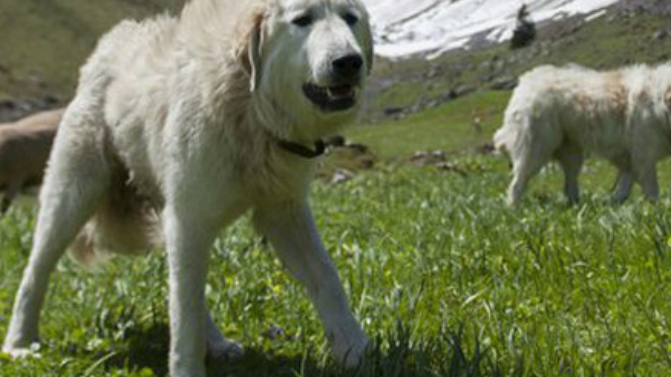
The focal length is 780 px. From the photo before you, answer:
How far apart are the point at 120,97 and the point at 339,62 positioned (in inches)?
75.0

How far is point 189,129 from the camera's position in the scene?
406 cm

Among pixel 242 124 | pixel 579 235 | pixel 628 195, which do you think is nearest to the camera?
pixel 242 124

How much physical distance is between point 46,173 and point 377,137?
37.0 meters

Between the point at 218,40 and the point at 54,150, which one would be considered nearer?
the point at 218,40

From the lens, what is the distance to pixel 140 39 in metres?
5.19

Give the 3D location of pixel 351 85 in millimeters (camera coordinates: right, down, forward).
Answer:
(76, -482, 3649)

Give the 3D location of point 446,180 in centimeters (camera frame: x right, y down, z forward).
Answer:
(243, -18, 1700)

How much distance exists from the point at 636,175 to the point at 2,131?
1344 cm

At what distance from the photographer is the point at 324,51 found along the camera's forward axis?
11.7 feet

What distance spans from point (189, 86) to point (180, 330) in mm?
1269

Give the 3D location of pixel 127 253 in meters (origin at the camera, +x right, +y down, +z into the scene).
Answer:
(-1.49, 0.47, 5.76)

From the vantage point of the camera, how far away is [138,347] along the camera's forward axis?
17.4ft

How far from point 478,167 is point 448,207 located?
1224 centimetres

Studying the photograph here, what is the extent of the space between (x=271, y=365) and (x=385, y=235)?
3070mm

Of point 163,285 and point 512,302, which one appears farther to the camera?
point 163,285

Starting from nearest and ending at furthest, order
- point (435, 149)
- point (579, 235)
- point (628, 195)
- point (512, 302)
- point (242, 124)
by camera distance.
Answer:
point (242, 124)
point (512, 302)
point (579, 235)
point (628, 195)
point (435, 149)

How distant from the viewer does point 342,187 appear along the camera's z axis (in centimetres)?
1614

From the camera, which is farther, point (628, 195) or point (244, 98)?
point (628, 195)

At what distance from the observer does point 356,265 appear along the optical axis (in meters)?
6.02

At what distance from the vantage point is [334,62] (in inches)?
138

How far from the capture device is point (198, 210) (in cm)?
404

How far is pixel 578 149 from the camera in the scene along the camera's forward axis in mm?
12623
